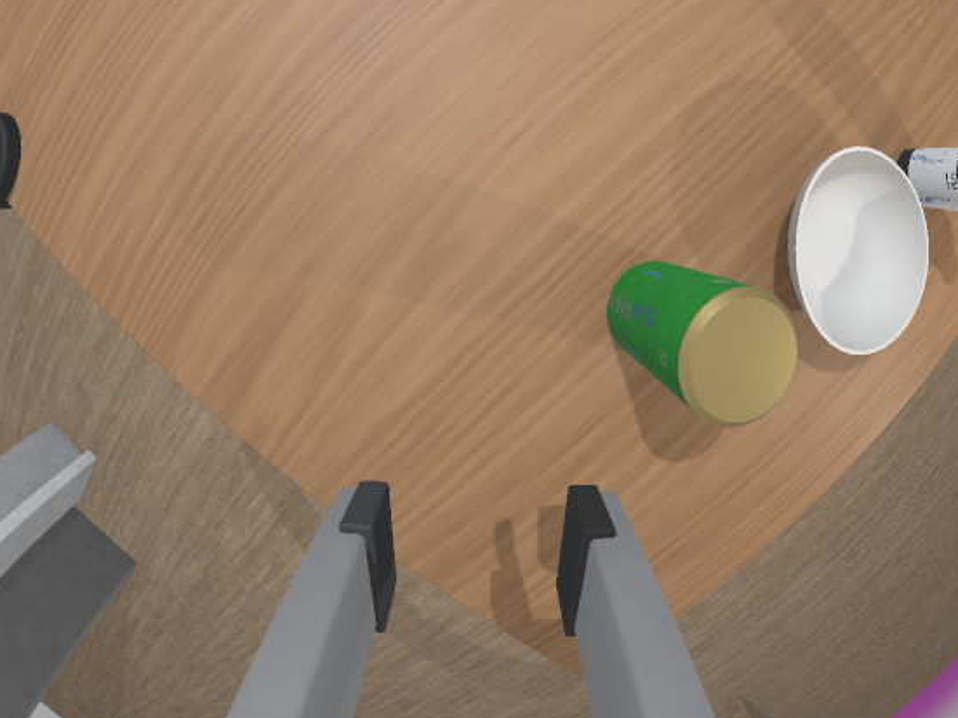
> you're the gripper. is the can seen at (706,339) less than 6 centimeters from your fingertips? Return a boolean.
false
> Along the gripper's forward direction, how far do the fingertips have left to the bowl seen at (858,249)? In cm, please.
23.4 centimeters
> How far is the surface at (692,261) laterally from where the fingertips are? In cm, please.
right by 14.1 centimeters
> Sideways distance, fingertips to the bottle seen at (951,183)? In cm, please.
right by 34.6 centimeters
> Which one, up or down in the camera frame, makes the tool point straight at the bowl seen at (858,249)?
up
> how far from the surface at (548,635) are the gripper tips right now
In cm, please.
38.0 centimeters
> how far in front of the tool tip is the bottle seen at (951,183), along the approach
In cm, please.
17.6 centimeters
